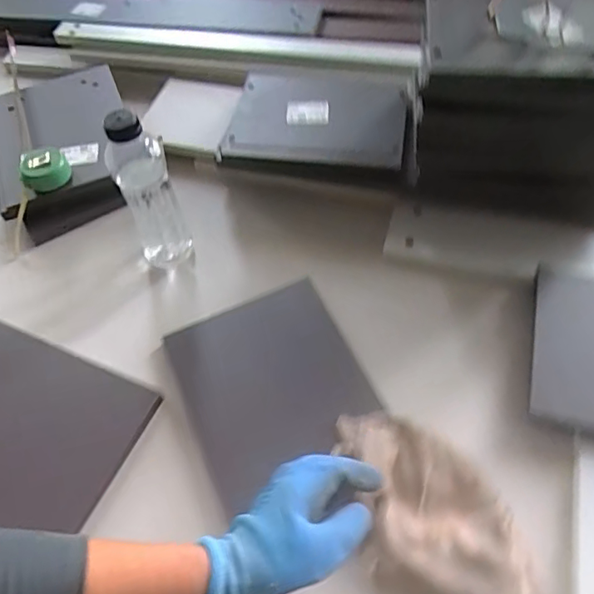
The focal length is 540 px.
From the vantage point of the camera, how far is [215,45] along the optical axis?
1060 mm

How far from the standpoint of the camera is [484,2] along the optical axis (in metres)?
0.632

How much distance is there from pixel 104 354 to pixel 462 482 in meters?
0.444

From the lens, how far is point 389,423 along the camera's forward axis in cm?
58.5

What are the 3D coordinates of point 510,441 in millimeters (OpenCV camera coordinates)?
(237, 160, 601)

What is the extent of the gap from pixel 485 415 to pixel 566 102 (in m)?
0.385

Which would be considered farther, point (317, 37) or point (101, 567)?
point (317, 37)

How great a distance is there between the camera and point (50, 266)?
775 millimetres

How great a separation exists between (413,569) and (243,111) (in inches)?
25.64

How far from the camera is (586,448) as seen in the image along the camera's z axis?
573mm

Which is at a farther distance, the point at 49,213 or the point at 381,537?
the point at 49,213

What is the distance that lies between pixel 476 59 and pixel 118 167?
0.439 meters

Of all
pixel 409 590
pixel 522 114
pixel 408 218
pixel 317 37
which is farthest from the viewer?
pixel 317 37

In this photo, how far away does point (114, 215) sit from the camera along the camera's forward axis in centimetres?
82.1

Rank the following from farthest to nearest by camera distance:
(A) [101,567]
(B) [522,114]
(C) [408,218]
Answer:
1. (C) [408,218]
2. (B) [522,114]
3. (A) [101,567]

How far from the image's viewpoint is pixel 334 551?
0.415 m

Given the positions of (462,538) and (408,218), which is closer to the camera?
(462,538)

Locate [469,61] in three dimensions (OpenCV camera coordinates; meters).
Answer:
(0.193, -0.262, 0.605)

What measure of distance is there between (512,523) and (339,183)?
50.3 centimetres

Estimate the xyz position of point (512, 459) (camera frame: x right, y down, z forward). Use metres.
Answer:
(0.234, 0.176, 0.588)

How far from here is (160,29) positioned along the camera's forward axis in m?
1.037

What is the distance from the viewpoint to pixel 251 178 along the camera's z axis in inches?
32.17

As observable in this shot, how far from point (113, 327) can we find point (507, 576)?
1.734ft
